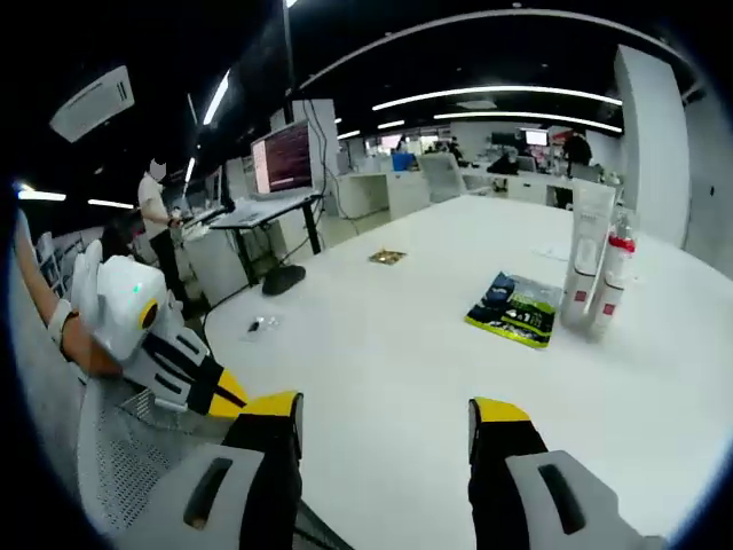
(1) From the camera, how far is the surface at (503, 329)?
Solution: 10.5 inches
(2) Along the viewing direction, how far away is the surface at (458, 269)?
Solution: 16.6 inches
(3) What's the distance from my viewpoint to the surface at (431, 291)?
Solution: 14.6 inches
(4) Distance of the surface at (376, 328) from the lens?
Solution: 12.3 inches
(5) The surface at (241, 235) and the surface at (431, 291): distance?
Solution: 55.2 inches
